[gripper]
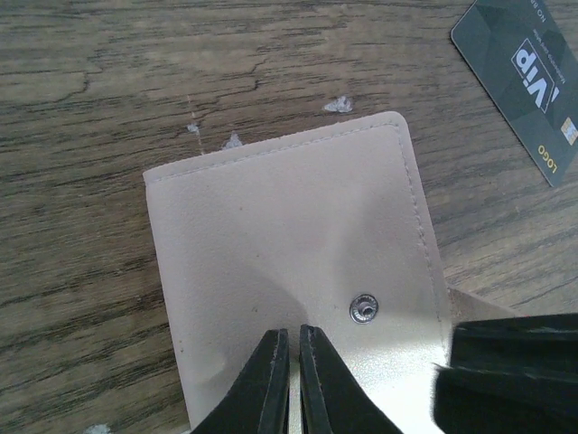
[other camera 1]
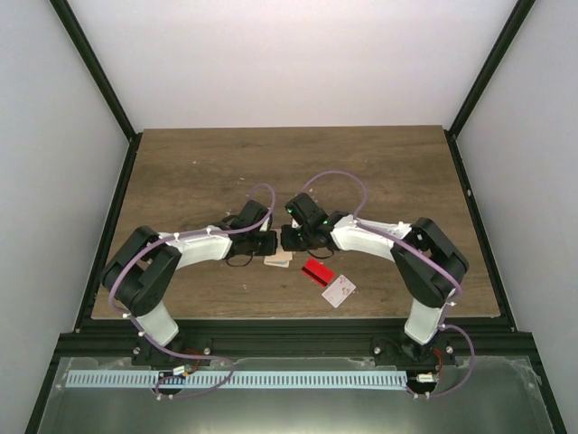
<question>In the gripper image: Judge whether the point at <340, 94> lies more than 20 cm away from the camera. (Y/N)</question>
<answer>N</answer>
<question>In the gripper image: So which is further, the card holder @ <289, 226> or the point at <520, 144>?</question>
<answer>I think the point at <520, 144>.</answer>
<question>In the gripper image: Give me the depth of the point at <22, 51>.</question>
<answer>I'd say 8.4 cm.</answer>
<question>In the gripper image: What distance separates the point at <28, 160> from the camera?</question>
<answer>Its depth is about 8.4 cm.</answer>
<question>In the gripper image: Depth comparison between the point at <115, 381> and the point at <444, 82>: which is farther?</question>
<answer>The point at <444, 82> is further away.</answer>
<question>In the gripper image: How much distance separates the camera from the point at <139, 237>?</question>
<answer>9.4 cm or so.</answer>
